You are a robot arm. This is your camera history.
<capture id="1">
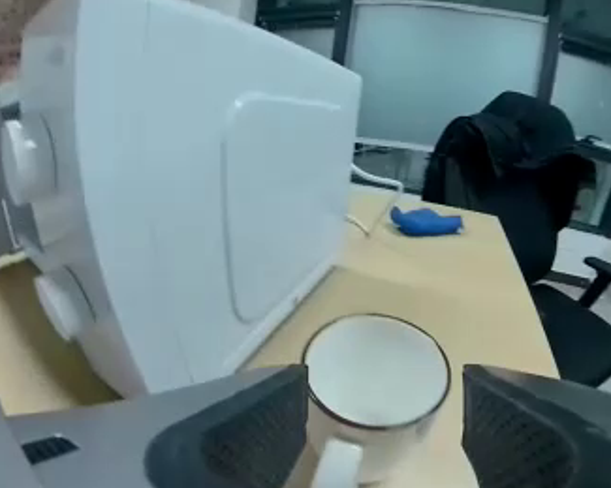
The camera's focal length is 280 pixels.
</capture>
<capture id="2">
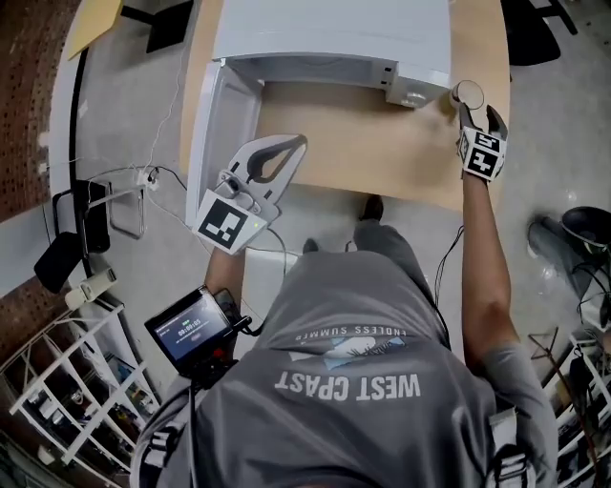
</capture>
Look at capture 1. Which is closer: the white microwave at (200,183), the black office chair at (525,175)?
the white microwave
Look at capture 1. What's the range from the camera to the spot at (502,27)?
151.4 centimetres
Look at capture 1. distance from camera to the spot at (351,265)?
41.7 centimetres
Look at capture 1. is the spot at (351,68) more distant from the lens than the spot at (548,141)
yes
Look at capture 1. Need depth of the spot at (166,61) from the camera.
11.6 centimetres
